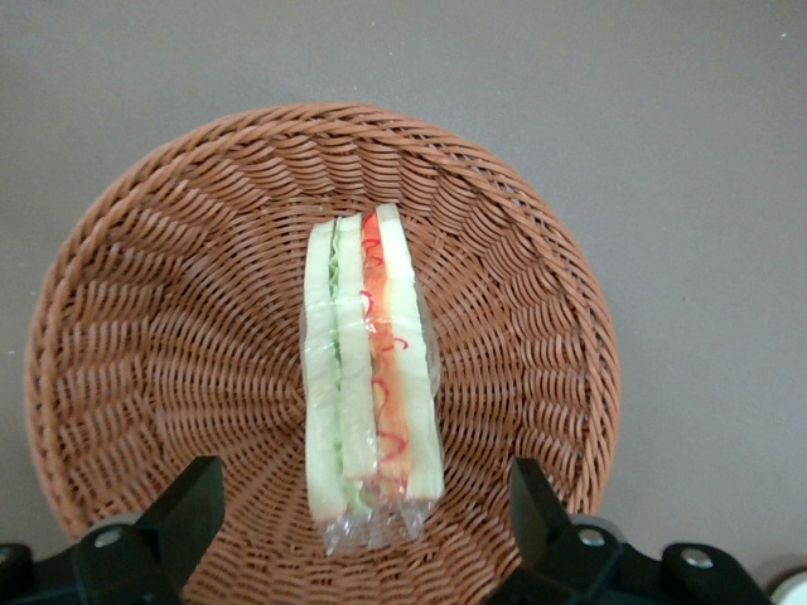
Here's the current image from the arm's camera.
### Should the gripper move up or down in the image if it needs to get closer to the round brown wicker basket near (165, 315)?
up

### With the sandwich near (368, 378) as the goal, is the required motion of the round brown wicker basket near (165, 315) to the left or to the right in the image?
right

### When the round brown wicker basket near (165, 315) is moved over to the sandwich near (368, 378), does it end up farther from the camera or closer to it?
closer

